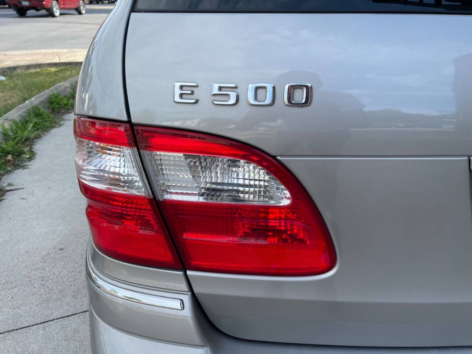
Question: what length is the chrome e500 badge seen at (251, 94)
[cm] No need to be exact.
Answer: approximately 17 cm

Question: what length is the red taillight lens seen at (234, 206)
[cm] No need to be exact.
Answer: approximately 31 cm

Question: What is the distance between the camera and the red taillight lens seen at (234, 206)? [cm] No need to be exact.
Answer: approximately 92 cm

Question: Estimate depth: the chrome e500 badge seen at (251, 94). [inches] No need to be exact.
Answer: approximately 35 in

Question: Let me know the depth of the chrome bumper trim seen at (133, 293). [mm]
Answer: approximately 964 mm

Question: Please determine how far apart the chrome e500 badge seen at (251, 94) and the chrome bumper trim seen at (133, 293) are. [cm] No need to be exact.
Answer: approximately 32 cm

